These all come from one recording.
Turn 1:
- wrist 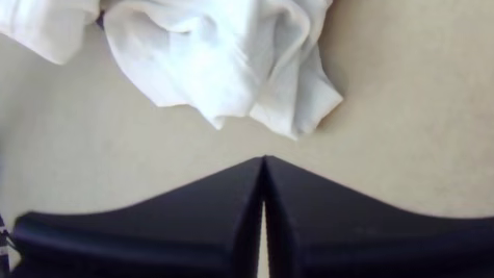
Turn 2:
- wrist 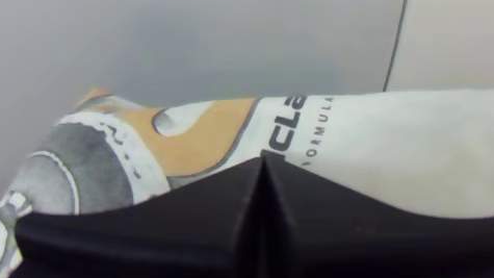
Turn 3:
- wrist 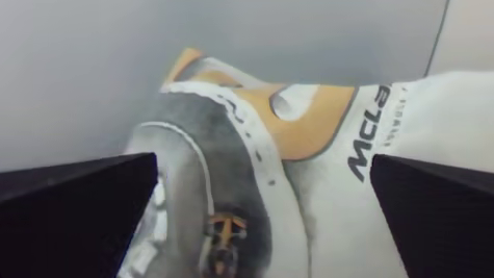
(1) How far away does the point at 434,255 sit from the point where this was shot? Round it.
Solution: 7 cm
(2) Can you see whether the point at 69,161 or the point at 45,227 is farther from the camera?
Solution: the point at 69,161
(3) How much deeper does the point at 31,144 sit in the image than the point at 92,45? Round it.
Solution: 7 cm
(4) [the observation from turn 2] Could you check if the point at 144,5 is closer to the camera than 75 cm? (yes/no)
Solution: yes
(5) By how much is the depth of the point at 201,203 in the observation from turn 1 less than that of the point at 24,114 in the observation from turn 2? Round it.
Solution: 27 cm
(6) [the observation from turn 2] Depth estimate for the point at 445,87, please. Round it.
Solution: 59 cm
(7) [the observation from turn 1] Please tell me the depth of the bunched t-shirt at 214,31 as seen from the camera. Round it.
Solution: 19 cm
